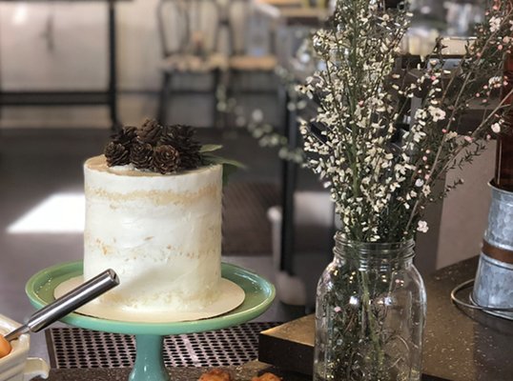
Question: the white frosted cake, width
(in metres)
Answer: 0.18 meters.

Question: So how far away from us is the mason jar lip in this picture? (in metres)
Answer: 1.57 meters.

Question: Which is largest, the pine cone at (x=183, y=145) or the mason jar lip?
Answer: The mason jar lip.

Question: How far away from the viewer does the pine cone at (x=183, y=145) sit? (in metres)
Answer: 1.63 meters.

Question: I need the actual distance from the mason jar lip at (x=376, y=248) to the pine cone at (x=183, y=145), not the on-screen one. (in metres)
Answer: 0.24 meters.

